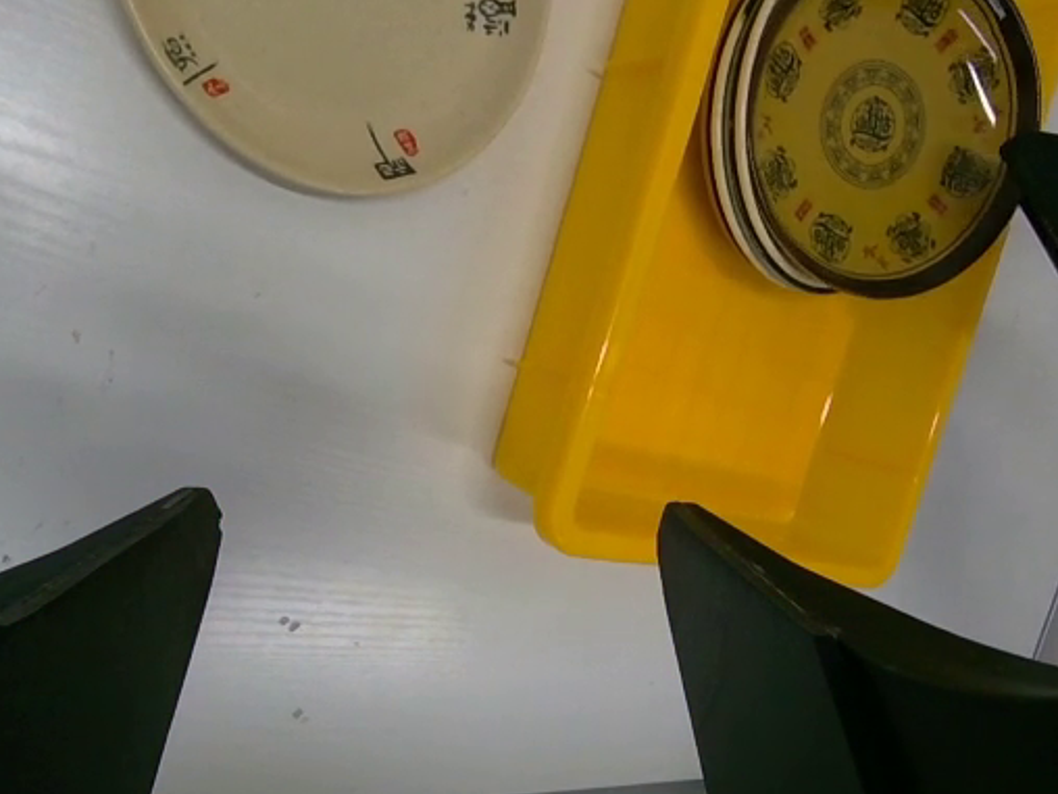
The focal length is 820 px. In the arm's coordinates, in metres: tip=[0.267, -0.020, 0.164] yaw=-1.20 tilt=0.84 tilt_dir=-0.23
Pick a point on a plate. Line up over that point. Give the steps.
Plate: at (353, 48)
Spot straight below the gripper: (203, 383)
Error right in the image ≈ 0.055 m
Error up in the image ≈ 0.112 m
Image right, in the arm's axes = (cos(yaw), sin(yaw)) = (cos(-1.20), sin(-1.20)) = (0.362, -0.932)
Image up, in the arm's axes = (-sin(yaw), cos(yaw)) = (0.932, 0.362)
Move = error right × image right + error up × image up = 0.055 × (0.362, -0.932) + 0.112 × (0.932, 0.362) = (0.124, -0.011) m
New position = tip + move = (0.267, -0.020) + (0.124, -0.011) = (0.391, -0.031) m
Distance to move = √(0.124² + (-0.011)²) = 0.124 m
Lined up already (within 0.02 m)? 0.124 ≥ 0.02, so no
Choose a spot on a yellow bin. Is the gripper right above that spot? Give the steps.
Yellow bin: at (682, 380)
Spot straight below the gripper: (203, 383)
Error right in the image ≈ 0.228 m
Error up in the image ≈ -0.018 m
Image right, in the arm's axes = (cos(yaw), sin(yaw)) = (cos(-1.20), sin(-1.20)) = (0.362, -0.932)
Image up, in the arm's axes = (-sin(yaw), cos(yaw)) = (0.932, 0.362)
Move = error right × image right + error up × image up = 0.228 × (0.362, -0.932) + (-0.018) × (0.932, 0.362) = (0.066, -0.219) m
New position = tip + move = (0.267, -0.020) + (0.066, -0.219) = (0.333, -0.239) m
Distance to move = √(0.066² + (-0.219)²) = 0.229 m
Lined up (within 0.02 m)? 0.229 ≥ 0.02, so no
